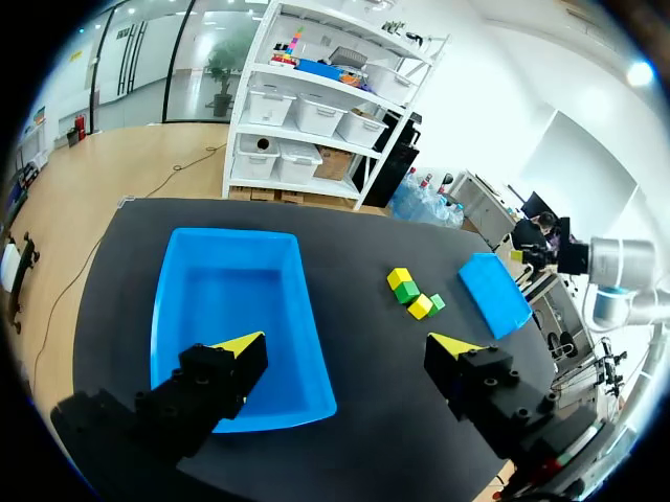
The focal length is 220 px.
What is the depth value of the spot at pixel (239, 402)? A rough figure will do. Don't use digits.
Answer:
seventy millimetres
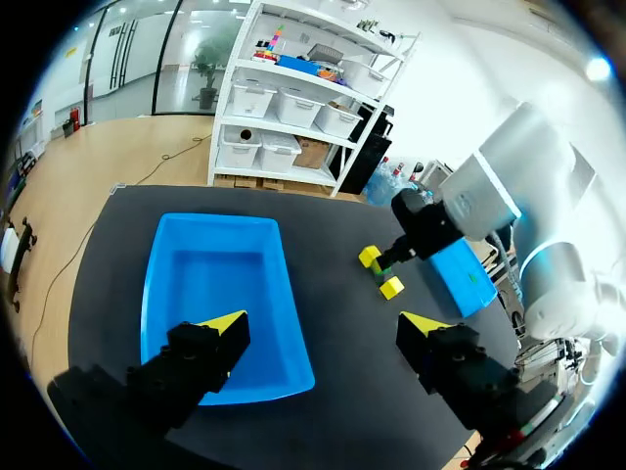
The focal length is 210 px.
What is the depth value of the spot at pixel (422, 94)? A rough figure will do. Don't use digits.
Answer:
one thousand six hundred eighty-two millimetres
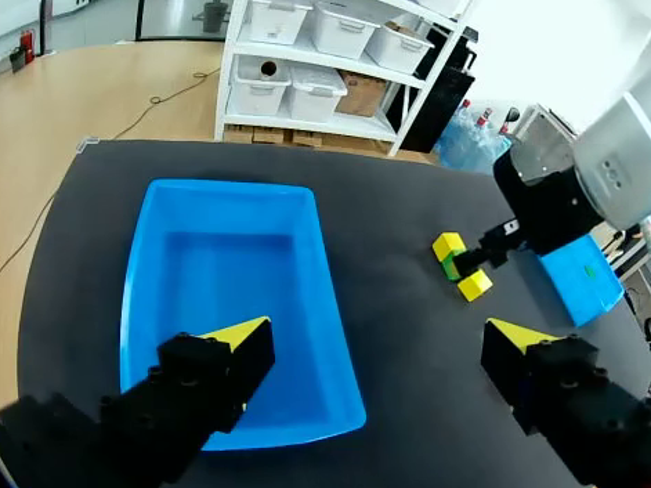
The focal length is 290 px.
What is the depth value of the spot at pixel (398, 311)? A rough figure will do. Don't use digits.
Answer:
three hundred twenty-five millimetres
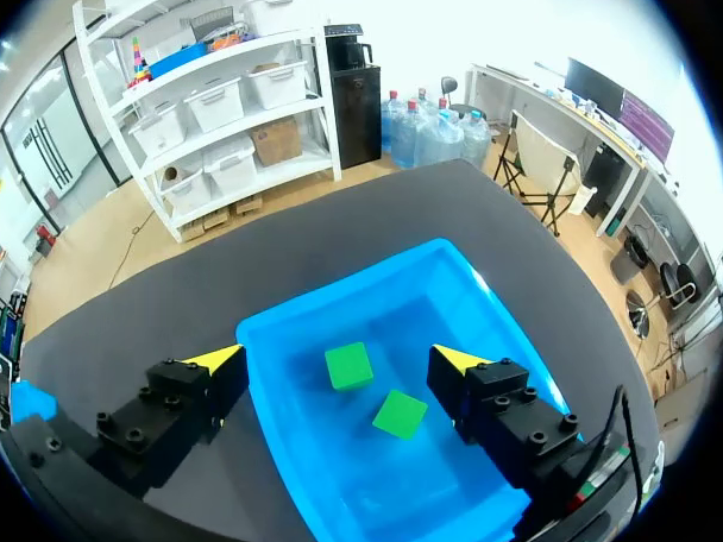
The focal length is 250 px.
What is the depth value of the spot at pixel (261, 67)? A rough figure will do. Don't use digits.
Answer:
eight hundred ninety millimetres
